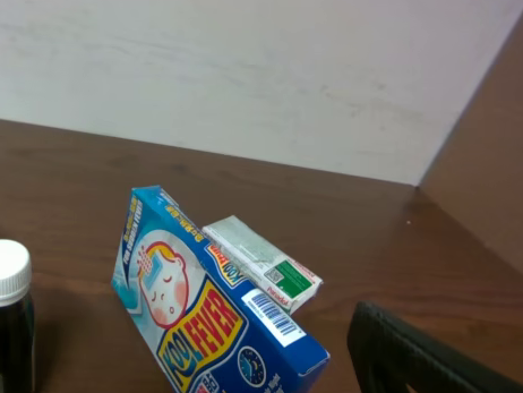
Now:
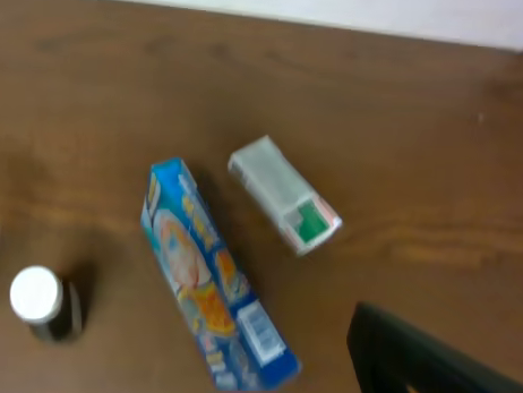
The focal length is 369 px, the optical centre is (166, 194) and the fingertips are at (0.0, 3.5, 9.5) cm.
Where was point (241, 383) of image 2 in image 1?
out of view
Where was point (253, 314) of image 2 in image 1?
[259, 297]
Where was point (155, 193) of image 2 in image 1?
[135, 217]
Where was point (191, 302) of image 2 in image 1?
[180, 341]
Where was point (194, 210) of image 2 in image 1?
[179, 215]
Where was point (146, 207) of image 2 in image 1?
[121, 255]
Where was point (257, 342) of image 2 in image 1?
[270, 326]
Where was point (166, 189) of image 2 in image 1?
[148, 203]
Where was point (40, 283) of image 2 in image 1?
[6, 251]
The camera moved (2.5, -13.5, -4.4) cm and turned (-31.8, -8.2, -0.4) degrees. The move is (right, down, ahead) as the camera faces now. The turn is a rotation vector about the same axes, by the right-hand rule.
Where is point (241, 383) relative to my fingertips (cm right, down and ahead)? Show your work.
Match in image 1: out of view, so can't triangulate
Estimated depth ~ 26.1 cm
Right of the camera ~ 5.4 cm
Down from the camera ~ 13.5 cm
From the fingertips = (right, down, depth) - fingertips = (5.4, 13.5, 26.1) - (0.0, 3.5, 9.5) = (5.4, 10.0, 16.6) cm
Between the fingers? no
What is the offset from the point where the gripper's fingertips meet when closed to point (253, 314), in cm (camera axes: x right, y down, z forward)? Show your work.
Match in image 1: (259, 297)
Lens distortion: small
Corrected for the turn = (259, 297) rotated by (31.8, 8.2, 0.4) degrees = (319, 87)
Parallax in y = 87 - 314 = -227 px
Pixels from centre = 87 - 194 = -107 px
Depth = (focal length * move down - pixels from centre * move ahead) / parallax = (369 * (-13.5) - (-107) * (-4.4)) / (-227) = (-4981.5 - 470.8) / (-227) = -5452.3 / (-227) = 24.0 cm
Right of the camera = (x - centre x) * depth / focal length = (253 - 166) * 24.0 / 369 = 5.7 cm
Down from the camera = (y - centre y) * depth / focal length = (314 - 194) * 24.0 / 369 = 7.8 cm
From the fingertips = (right, down, depth) - fingertips = (5.7, 7.8, 24.0) - (0.0, 3.5, 9.5) = (5.7, 4.3, 14.5) cm
Between the fingers? no
